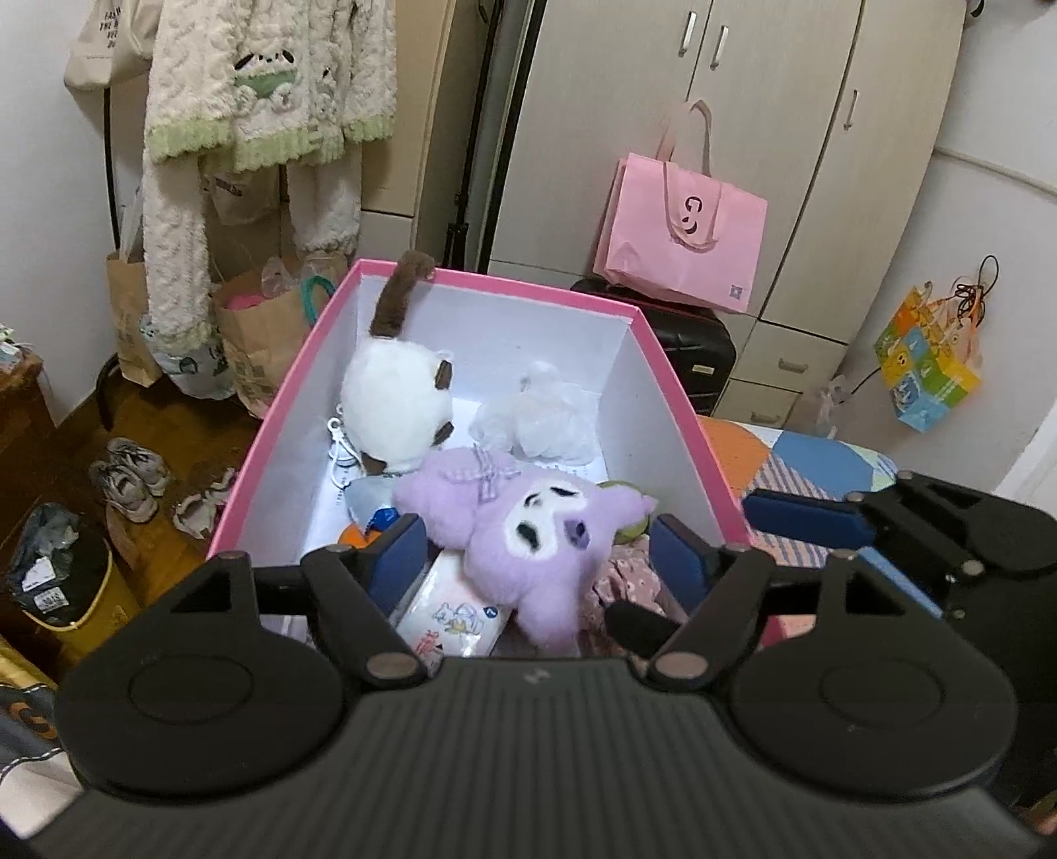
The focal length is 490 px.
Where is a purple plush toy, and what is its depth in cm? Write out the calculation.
Location: (537, 532)
Edges: (412, 473), (595, 573)
Span in the image = sqrt((595 - 412)**2 + (573 - 473)**2) = 209 px
Real span ~ 9.2 cm
Distance = focal length * real span / span in the image = 490 * 9.2 / 209 = 21.6 cm
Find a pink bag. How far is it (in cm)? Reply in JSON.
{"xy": [680, 234], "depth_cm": 89.0}
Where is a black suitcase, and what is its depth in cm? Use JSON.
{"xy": [699, 347], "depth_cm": 92.4}
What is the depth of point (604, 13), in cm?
71.7
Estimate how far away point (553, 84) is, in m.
0.813
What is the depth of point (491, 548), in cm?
19.3
